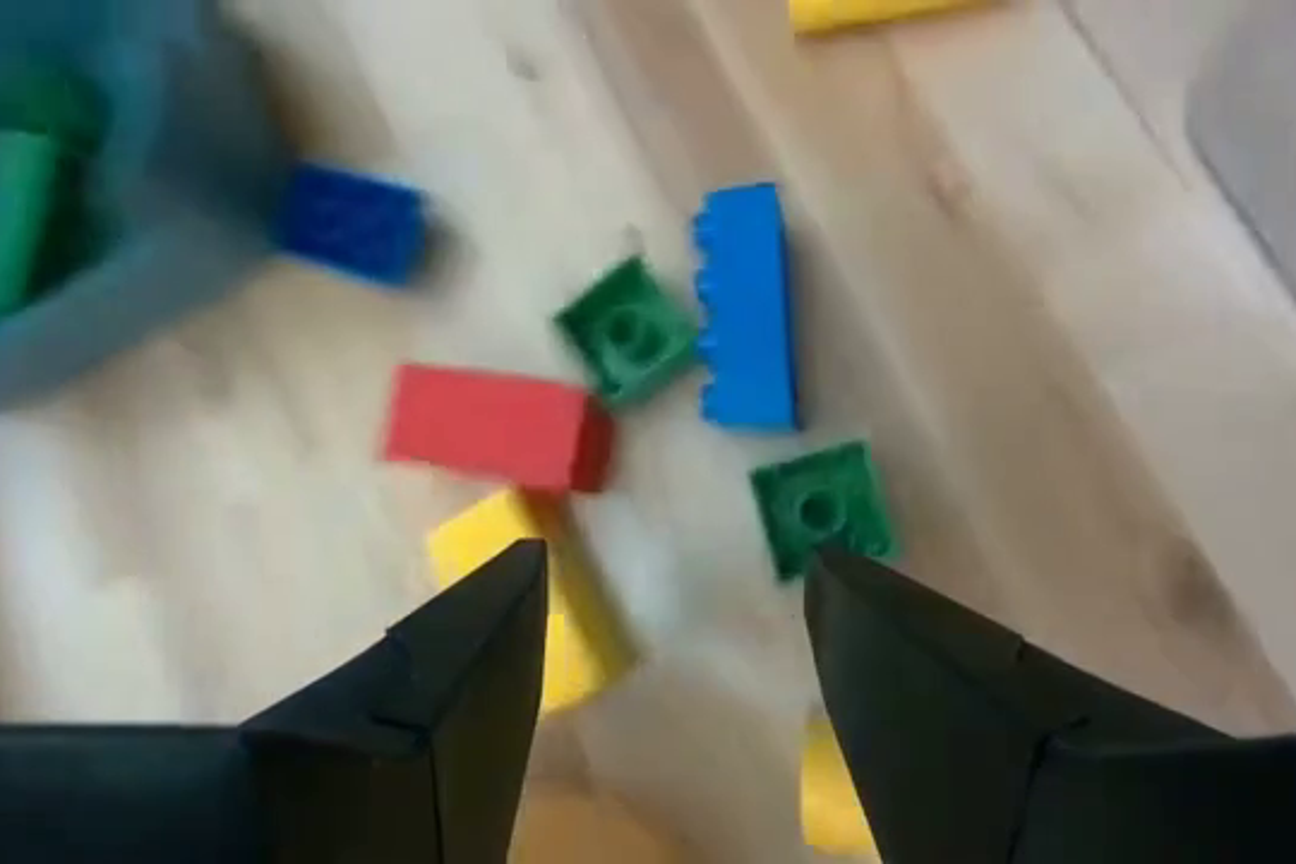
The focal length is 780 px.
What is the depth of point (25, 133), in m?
0.276
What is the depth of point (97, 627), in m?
0.293
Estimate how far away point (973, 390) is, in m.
0.219
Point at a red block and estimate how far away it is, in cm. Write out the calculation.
Position in the image: (514, 428)
Edge pixels: (391, 410), (611, 446)
Apparent size = √((611 - 391)² + (446 - 410)²) = 223 px
True size ≈ 6.7 cm
Distance from the camera = focal length · true size / apparent size = 780 · 6.7 / 223 = 23.4 cm
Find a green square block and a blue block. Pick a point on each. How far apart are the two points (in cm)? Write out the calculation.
Green square block: at (632, 334), depth ≈ 23.1 cm
Blue block: at (738, 226), depth ≈ 20.9 cm
Offset in the image plane ≈ 3.8 cm
Depth offset = 23.1 - 20.9 = 2.2 cm
Distance = √(offset in the image plane² + depth offset²) = √(3.8² + 2.2²) = 4.4 cm
